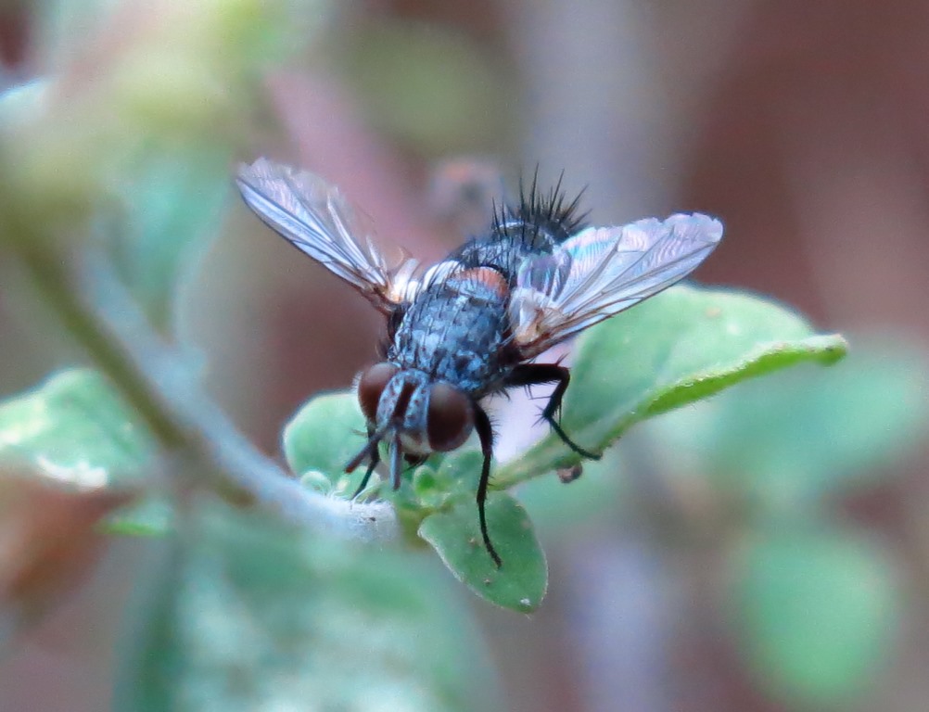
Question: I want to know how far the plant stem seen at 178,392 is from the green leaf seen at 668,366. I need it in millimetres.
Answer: 14 millimetres.

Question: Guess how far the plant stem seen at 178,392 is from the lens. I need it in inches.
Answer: 1.8 inches.

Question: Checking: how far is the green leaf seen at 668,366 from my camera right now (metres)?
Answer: 0.046 metres.

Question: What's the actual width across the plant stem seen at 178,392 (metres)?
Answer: 0.002 metres.

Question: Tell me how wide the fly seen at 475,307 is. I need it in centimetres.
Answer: 1.4 centimetres.

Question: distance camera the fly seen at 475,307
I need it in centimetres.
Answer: 5.0 centimetres.

